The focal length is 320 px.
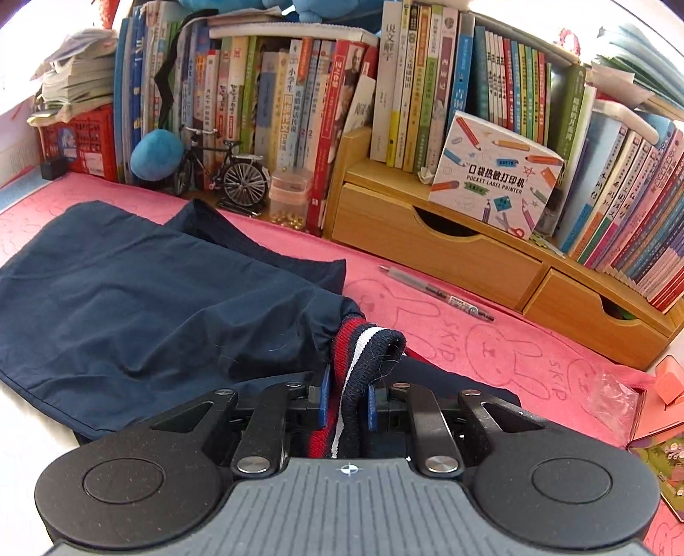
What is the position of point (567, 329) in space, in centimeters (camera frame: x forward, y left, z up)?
(31.4, -25.7, -4.1)

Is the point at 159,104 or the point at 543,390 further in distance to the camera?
the point at 159,104

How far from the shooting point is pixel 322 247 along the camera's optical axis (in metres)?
0.355

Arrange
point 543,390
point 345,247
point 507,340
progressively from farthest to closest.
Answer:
point 345,247, point 507,340, point 543,390

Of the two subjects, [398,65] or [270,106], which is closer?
[398,65]

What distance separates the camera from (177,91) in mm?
314

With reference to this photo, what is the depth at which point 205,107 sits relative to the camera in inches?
13.15

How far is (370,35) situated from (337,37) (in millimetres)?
35

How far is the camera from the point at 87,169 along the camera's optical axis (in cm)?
39.4

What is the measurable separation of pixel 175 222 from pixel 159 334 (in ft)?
0.442

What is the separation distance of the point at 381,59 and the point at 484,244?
9.27 inches

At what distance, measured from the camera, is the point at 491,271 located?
317 mm

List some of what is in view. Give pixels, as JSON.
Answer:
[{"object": "striped cuff", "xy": [368, 347]}]

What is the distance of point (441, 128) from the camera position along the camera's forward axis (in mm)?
312

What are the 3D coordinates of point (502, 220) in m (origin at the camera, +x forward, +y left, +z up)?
(0.287, -0.152, 0.074)

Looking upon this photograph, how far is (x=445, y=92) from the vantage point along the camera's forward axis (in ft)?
0.936

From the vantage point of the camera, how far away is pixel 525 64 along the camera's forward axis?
0.774ft

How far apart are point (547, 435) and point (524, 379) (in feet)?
0.824
